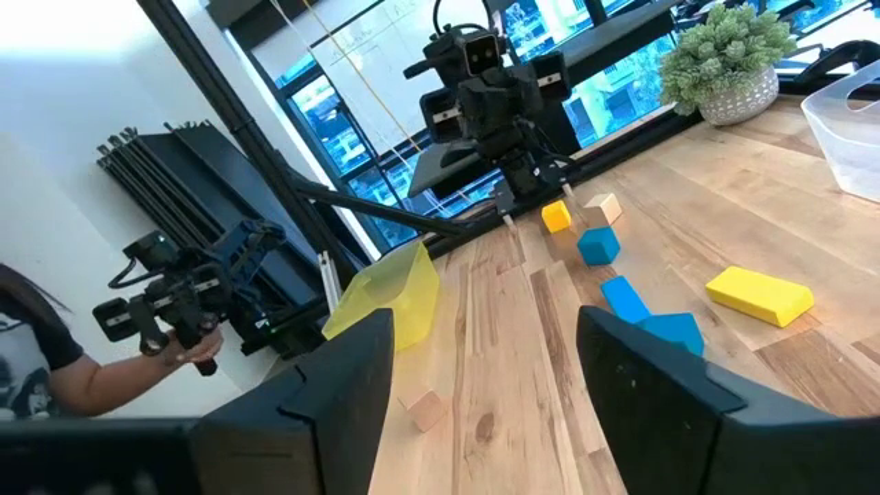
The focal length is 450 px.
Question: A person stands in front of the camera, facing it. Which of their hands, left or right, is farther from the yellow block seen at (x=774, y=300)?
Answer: right

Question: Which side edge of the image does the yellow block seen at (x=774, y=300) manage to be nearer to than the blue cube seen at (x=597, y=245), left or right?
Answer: right

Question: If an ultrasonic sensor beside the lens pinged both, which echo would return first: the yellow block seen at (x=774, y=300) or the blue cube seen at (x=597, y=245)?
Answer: the yellow block

